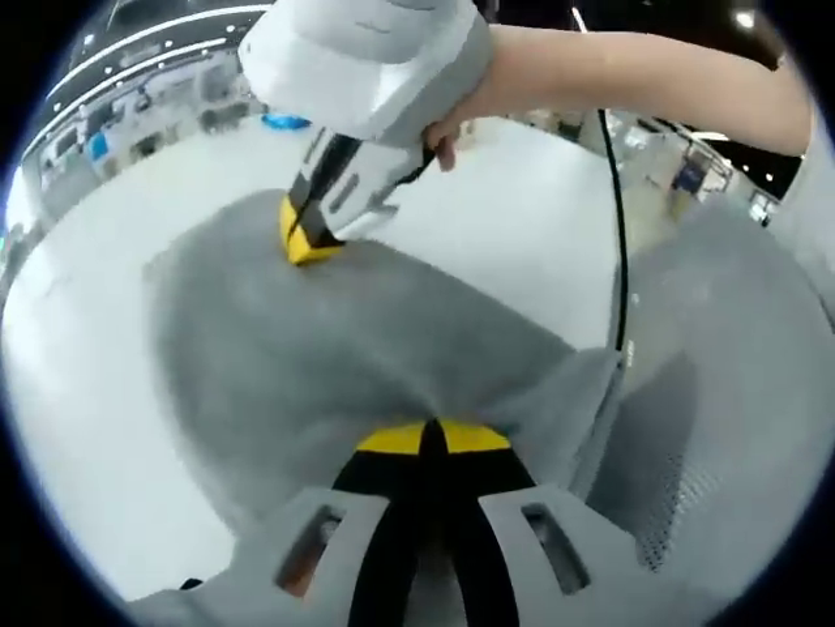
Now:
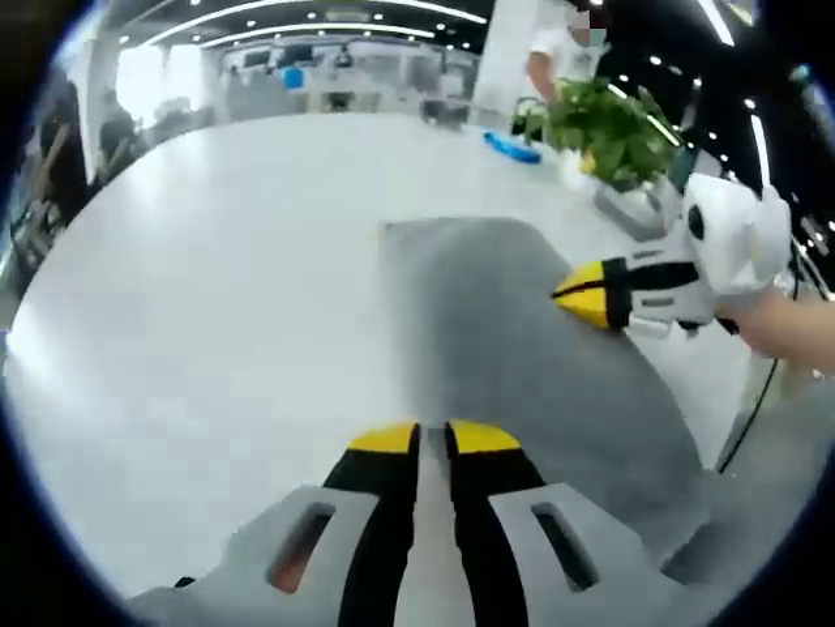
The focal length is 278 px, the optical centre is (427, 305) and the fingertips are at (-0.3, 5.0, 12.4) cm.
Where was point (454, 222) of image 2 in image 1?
[196, 226]
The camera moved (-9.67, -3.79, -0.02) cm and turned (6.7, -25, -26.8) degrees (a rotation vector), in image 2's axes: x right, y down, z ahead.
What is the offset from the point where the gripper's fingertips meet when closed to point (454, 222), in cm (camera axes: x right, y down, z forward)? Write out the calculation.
In image 1: (196, 226)
Lens distortion: too large to triangulate
Estimated depth: about 27.4 cm
Right of the camera: about 2.8 cm
Down from the camera: about -8.4 cm
Offset = (right, down, depth) - fingertips = (2.8, -8.4, 27.4) - (-0.3, 5.0, 12.4) = (3.1, -13.4, 15.0) cm
Between the fingers? no
